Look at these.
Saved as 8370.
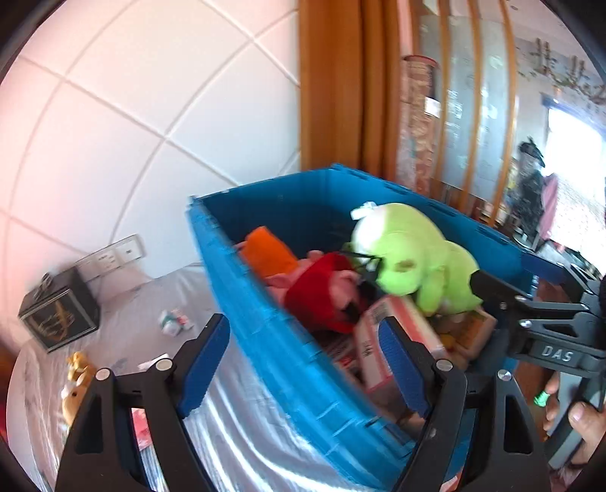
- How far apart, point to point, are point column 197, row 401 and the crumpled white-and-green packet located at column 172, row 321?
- Roughly 48.7 cm.
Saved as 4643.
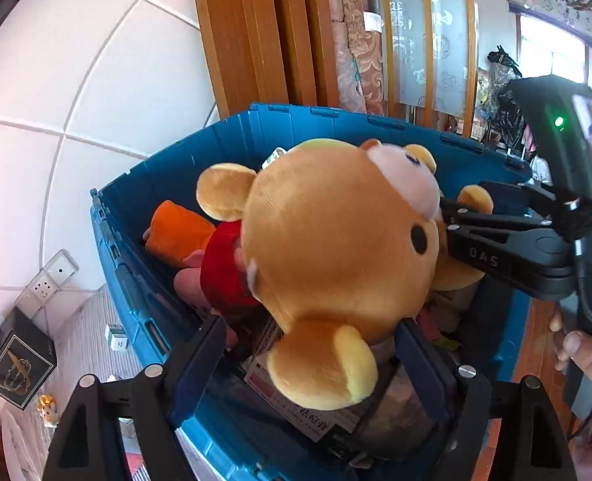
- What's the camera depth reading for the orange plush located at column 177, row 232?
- 32.2 cm, roughly.
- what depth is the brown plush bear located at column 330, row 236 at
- 10.9 cm from the camera.
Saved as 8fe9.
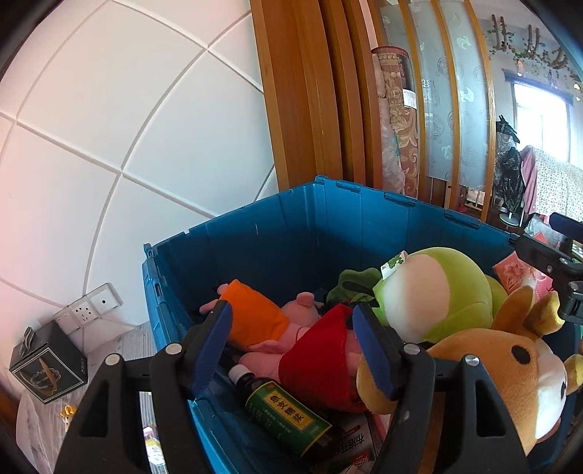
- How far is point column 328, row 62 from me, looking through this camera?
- I'd estimate 50.4 cm.
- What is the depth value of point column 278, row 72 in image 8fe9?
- Around 47.2 cm.
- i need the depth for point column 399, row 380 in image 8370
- The camera is 8.4 cm from point column 399, row 380 in image 8370.
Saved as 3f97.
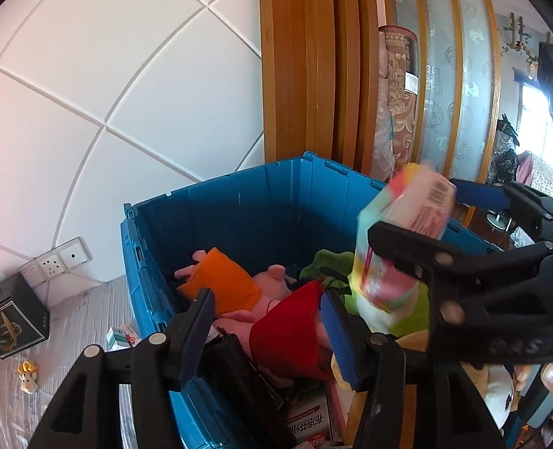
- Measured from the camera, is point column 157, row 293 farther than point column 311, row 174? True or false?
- False.
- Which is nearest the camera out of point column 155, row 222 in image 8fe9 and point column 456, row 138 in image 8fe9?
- point column 155, row 222 in image 8fe9
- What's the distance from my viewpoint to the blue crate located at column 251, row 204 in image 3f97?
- Somewhere near 47.8 cm.
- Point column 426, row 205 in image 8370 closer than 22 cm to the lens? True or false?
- False.
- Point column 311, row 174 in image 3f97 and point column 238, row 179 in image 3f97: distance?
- ~15.8 cm
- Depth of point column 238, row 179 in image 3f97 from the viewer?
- Its depth is about 44.4 cm.
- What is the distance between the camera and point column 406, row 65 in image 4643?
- Approximately 85.4 cm.
